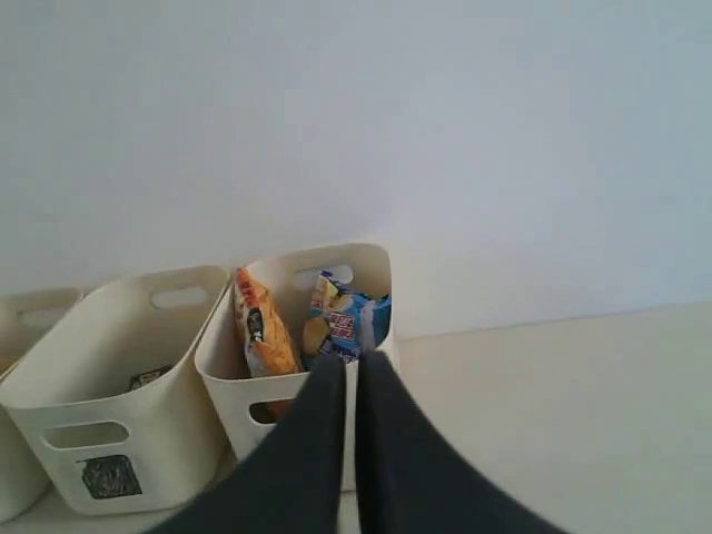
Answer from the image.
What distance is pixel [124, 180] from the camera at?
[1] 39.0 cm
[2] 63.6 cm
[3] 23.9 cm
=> [2]
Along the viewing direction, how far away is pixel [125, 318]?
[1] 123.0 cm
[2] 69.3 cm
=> [2]
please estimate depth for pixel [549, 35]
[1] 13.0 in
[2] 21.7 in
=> [2]
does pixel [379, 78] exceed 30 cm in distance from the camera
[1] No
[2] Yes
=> [2]
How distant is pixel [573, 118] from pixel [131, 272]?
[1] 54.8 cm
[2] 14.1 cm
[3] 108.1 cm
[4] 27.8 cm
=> [1]
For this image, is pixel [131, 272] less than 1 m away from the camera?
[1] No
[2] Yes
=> [2]
